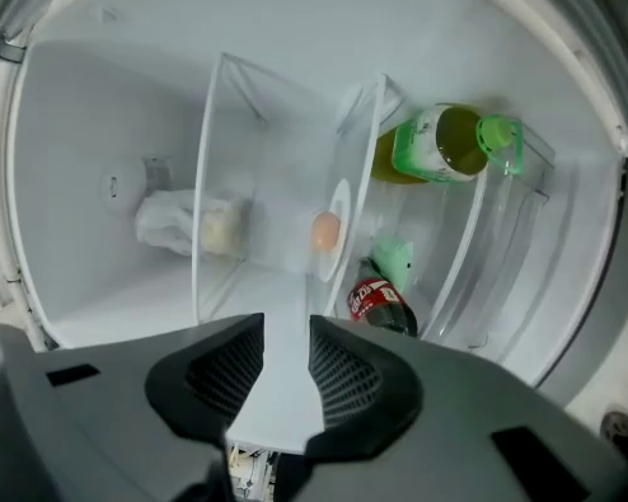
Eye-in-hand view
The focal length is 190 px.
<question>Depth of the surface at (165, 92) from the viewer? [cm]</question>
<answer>23.3</answer>
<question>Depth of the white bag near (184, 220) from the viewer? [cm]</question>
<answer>32.0</answer>
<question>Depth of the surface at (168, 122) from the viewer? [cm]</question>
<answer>29.3</answer>
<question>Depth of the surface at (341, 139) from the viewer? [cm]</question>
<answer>42.7</answer>
